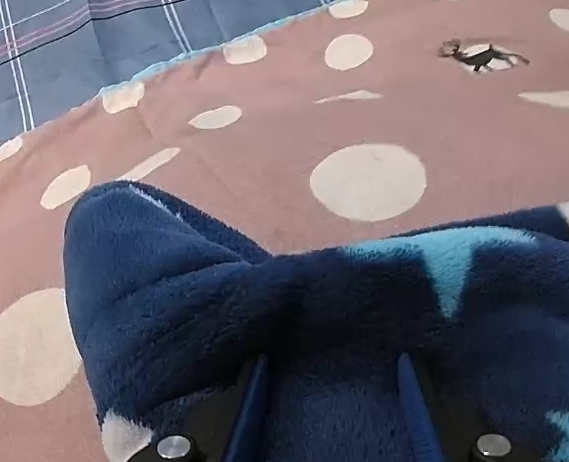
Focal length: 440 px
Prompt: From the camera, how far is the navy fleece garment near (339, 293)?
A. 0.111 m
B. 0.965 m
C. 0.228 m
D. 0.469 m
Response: A

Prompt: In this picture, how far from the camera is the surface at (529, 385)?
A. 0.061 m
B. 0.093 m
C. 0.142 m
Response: B

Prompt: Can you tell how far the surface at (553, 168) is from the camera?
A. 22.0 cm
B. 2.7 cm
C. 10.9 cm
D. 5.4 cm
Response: A

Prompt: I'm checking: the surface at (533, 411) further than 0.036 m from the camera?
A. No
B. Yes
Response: B

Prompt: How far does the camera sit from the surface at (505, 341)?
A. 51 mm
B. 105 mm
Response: B

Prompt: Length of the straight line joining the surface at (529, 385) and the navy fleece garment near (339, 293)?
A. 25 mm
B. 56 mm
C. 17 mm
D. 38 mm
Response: B

